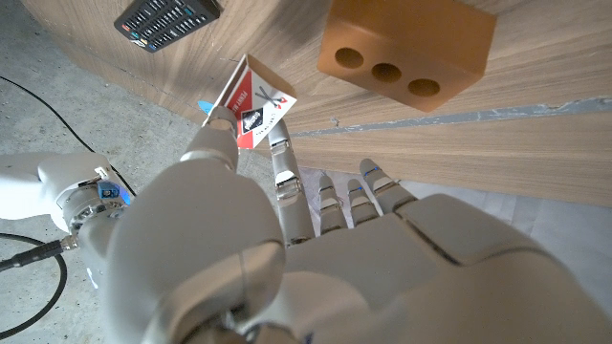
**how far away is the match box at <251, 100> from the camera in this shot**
4.8 inches

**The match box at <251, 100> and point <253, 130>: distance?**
0.8 inches

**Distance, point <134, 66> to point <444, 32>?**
22.1 inches

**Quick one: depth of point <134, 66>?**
17.7 inches

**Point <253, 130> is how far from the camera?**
5.5 inches

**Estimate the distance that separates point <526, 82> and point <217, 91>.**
16.9 inches

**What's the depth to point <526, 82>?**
6.4 inches

